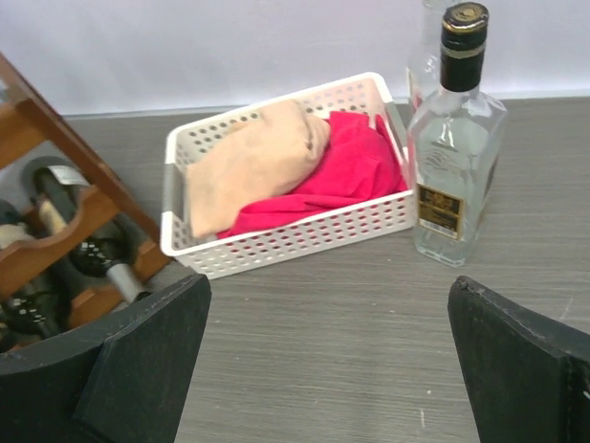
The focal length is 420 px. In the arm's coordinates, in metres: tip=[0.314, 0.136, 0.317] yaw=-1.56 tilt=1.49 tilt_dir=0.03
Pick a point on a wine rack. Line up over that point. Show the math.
Wine rack: pixel (27, 124)
Going straight down, the gripper lands at: (391, 434)
Error right in the picture ≈ -0.266 m
Error up in the picture ≈ 0.203 m
Picture right, in the arm's axes = (cos(yaw), sin(yaw)) = (cos(-1.56), sin(-1.56)) = (0.011, -1.000)
Picture up, in the arm's axes = (-sin(yaw), cos(yaw)) = (1.000, 0.011)
Move = error right × picture right + error up × picture up = -0.266 × (0.011, -1.000) + 0.203 × (1.000, 0.011) = (0.200, 0.268) m
Target = tip + move = (0.314, 0.136) + (0.200, 0.268) = (0.514, 0.404) m
Distance to move = √(0.200² + 0.268²) = 0.334 m
Lined up before moving (within 0.02 m)? 0.334 ≥ 0.02, so no
